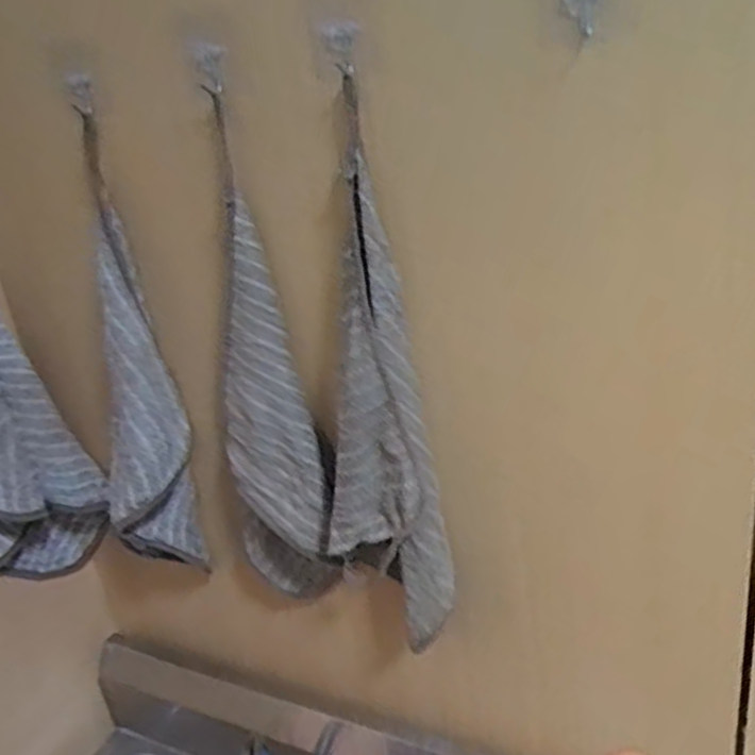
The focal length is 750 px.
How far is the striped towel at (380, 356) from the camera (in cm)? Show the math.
Edge pixels: (339, 65), (446, 618)
True span ≈ 40.0 cm
Span in the image = √((446 − 339)² + (618 − 65)²) = 563 px
Depth = focal length × true span / span in the image = 750 × 40.0 / 563 = 53.3 cm
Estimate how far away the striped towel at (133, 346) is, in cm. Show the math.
Edge pixels: (89, 113), (151, 558)
True span ≈ 38.5 cm
Span in the image = √((151 − 89)² + (558 − 113)²) = 449 px
Depth = focal length × true span / span in the image = 750 × 38.5 / 449 = 64.3 cm
